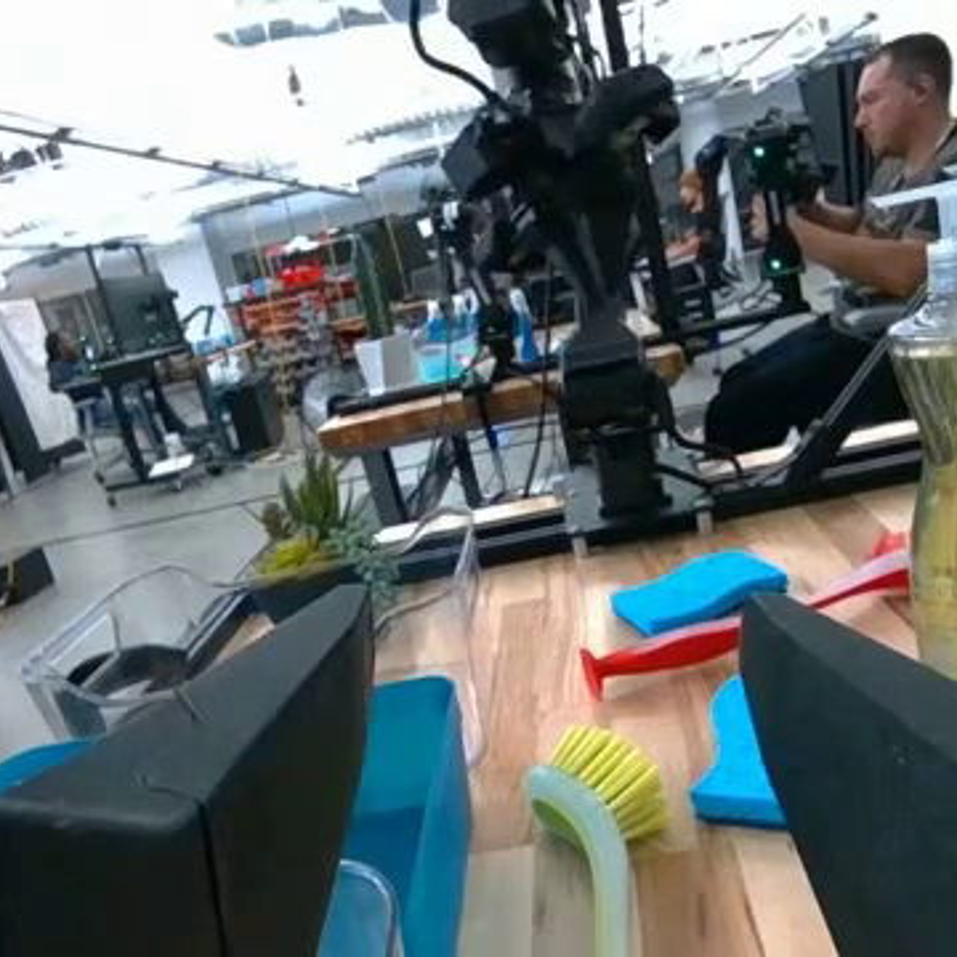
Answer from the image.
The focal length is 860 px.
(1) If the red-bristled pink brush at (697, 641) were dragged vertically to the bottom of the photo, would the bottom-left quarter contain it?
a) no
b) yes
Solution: a) no
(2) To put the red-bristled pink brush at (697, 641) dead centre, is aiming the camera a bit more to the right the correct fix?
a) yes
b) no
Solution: a) yes
